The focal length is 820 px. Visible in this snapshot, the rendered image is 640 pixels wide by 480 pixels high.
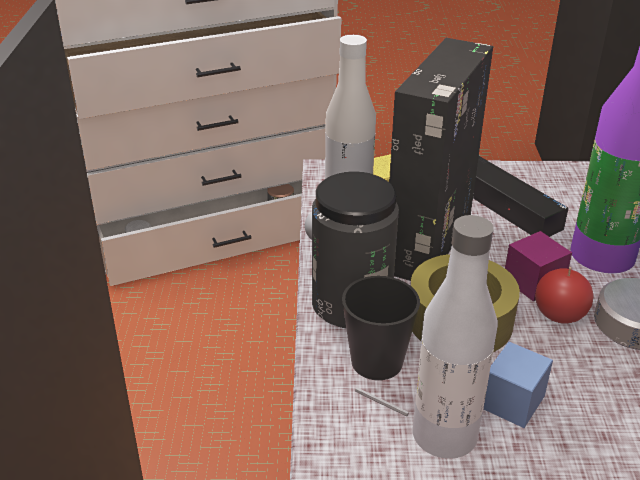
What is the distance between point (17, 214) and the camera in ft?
3.025

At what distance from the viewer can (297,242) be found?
2273 millimetres

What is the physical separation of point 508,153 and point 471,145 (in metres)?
1.805

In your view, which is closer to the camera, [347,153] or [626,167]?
[626,167]

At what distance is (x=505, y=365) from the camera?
759mm

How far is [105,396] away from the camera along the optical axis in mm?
1307

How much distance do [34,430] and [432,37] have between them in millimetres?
2861

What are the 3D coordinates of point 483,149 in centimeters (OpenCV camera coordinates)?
(53.8, -29.8, 270.7)

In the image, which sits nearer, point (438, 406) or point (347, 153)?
point (438, 406)

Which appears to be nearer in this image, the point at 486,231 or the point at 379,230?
the point at 486,231

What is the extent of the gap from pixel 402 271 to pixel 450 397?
26.7 cm

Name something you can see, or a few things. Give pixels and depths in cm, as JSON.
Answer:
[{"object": "bottle", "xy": [350, 114], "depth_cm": 95.0}, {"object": "box", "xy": [437, 148], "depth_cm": 83.2}]

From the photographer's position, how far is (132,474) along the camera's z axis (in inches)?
59.10

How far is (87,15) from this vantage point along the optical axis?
1760 millimetres

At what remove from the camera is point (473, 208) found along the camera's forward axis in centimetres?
106.5

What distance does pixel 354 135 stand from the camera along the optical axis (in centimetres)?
96.1

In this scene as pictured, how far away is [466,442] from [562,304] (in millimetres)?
207

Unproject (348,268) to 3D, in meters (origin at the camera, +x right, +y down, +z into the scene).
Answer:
(0.028, 0.028, 0.820)
